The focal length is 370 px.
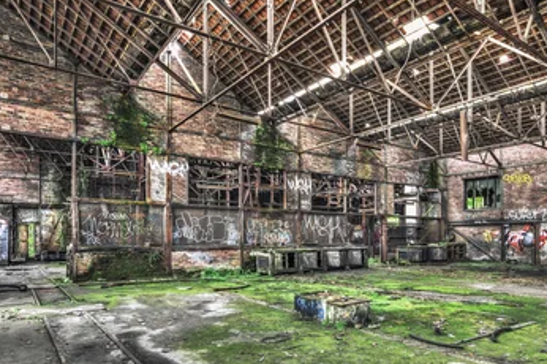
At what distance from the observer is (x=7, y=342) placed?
5.07 meters

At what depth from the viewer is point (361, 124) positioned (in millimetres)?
18357

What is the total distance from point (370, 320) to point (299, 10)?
353 inches

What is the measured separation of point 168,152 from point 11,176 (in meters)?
7.42

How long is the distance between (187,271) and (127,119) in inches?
224

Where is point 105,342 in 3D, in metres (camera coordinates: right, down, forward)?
(-2.16, 2.14, 4.90)

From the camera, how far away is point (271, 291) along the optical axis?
9064 mm

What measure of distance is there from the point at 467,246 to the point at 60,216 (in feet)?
68.5

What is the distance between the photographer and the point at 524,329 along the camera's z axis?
15.8ft

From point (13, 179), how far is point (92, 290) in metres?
9.47

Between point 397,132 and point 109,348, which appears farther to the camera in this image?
point 397,132

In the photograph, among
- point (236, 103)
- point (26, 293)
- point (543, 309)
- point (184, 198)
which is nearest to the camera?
point (543, 309)

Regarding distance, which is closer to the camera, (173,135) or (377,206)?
(173,135)

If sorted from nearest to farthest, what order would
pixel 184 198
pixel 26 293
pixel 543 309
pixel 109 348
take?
pixel 109 348 → pixel 543 309 → pixel 26 293 → pixel 184 198

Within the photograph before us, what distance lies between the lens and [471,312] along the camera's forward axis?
19.8 ft

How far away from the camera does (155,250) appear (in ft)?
41.3

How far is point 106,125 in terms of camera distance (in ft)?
44.8

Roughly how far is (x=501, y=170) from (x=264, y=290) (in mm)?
15262

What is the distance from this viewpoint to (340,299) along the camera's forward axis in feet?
18.8

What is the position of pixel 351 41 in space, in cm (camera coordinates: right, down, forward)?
(258, -431, 1194)

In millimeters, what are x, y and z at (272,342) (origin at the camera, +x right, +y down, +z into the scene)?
(19, 2103, 4605)

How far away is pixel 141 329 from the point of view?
550 centimetres

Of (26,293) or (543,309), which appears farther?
(26,293)
